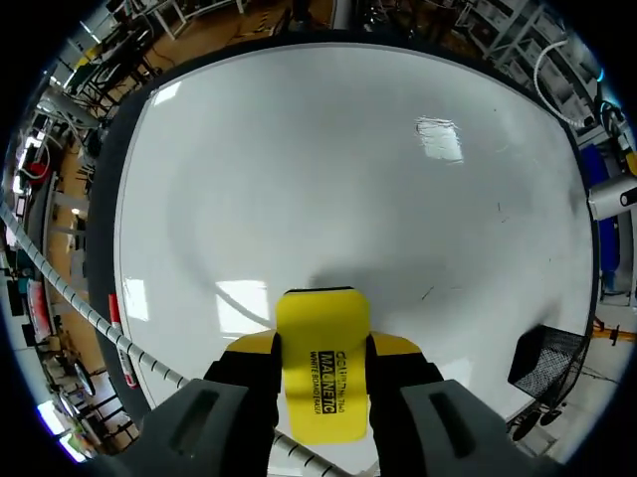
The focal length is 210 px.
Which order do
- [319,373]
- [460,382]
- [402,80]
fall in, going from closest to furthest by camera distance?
[319,373] < [460,382] < [402,80]

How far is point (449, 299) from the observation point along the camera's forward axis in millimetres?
158

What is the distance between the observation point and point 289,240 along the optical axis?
0.163m

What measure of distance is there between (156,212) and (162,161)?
0.197 feet

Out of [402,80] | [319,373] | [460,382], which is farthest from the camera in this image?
[402,80]

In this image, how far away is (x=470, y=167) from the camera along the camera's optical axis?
167 mm

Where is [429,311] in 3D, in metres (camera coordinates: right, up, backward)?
(0.091, -0.059, -0.158)

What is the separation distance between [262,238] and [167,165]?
145 millimetres

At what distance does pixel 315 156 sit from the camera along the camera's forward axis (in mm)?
169

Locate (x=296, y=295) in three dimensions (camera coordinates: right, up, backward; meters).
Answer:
(-0.014, -0.027, -0.104)

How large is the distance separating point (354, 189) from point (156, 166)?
220mm

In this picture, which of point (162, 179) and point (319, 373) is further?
point (162, 179)

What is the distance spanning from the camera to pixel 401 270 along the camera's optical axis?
0.527 ft

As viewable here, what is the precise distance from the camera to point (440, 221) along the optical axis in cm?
16.4

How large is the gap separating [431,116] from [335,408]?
263mm

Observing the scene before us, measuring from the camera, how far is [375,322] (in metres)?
0.158

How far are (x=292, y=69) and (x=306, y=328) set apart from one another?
259 millimetres

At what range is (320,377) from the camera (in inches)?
3.57

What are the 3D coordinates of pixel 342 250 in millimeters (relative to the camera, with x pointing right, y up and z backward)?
(15, -6, -162)

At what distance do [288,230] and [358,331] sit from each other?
9.8 centimetres

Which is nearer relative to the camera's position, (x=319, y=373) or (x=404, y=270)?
(x=319, y=373)

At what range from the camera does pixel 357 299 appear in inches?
3.89
